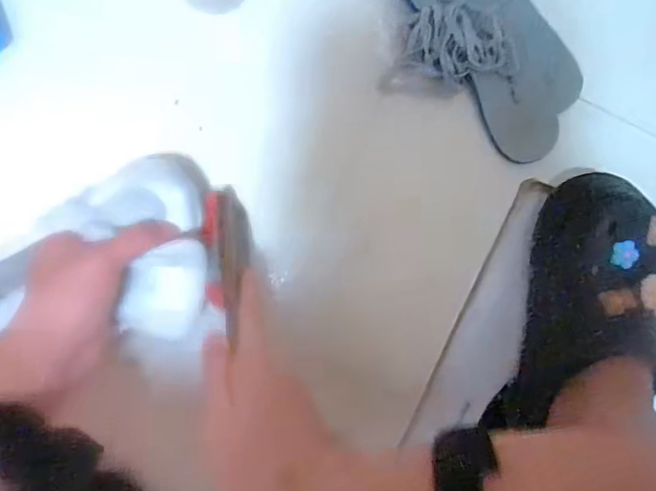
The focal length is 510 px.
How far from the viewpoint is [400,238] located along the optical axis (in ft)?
1.46

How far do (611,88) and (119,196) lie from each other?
84.9cm

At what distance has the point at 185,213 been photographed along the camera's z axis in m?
0.36

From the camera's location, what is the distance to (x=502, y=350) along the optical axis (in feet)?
1.46

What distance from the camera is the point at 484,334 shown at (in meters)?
0.44

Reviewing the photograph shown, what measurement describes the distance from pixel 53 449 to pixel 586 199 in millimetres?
409

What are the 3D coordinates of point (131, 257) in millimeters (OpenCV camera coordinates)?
(-127, 8, 329)

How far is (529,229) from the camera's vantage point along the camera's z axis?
1.430 ft

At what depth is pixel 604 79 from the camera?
86.5 cm

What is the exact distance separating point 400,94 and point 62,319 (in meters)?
0.30

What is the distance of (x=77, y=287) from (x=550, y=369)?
0.36 meters

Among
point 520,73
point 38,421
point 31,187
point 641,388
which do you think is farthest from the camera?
point 31,187

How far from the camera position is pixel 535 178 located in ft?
1.41

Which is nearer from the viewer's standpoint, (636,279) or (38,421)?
(38,421)

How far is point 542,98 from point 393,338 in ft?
0.77

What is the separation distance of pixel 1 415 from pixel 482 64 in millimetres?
395

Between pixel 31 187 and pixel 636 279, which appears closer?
pixel 636 279

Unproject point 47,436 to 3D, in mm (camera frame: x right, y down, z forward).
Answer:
(-156, 106, 284)

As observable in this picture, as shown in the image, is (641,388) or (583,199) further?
(583,199)

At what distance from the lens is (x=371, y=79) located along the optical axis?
0.42 m

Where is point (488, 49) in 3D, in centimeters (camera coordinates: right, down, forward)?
(12.5, -15.2, 39.7)

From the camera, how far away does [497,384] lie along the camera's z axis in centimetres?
44.8

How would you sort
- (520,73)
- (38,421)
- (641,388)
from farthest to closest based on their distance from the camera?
1. (520,73)
2. (641,388)
3. (38,421)
